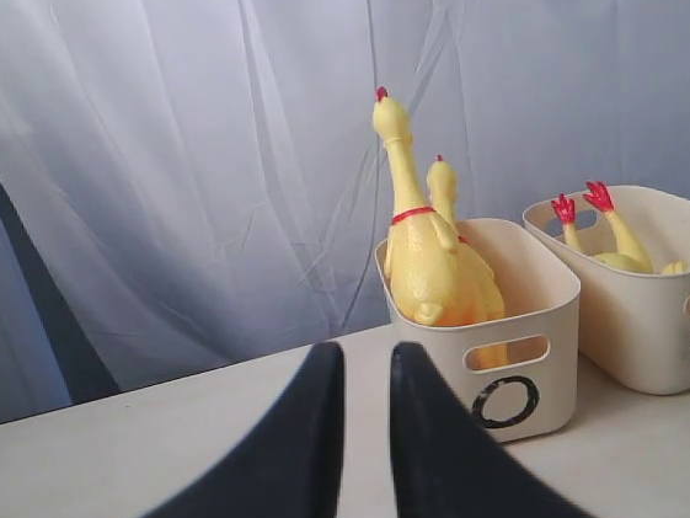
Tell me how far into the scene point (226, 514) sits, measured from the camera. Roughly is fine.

Point (226, 514) has a depth from the camera of 0.07 m.

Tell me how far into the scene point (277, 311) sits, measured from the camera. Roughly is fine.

Point (277, 311) has a depth from the camera of 0.99 m.

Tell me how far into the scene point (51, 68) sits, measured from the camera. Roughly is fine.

Point (51, 68) has a depth from the camera of 0.80 m.

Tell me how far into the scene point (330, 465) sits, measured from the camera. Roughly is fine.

Point (330, 465) has a depth from the camera of 0.10 m.

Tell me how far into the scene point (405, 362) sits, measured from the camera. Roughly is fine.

Point (405, 362) has a depth from the camera of 0.11 m.

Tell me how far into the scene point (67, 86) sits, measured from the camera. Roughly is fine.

Point (67, 86) has a depth from the camera of 0.81 m.

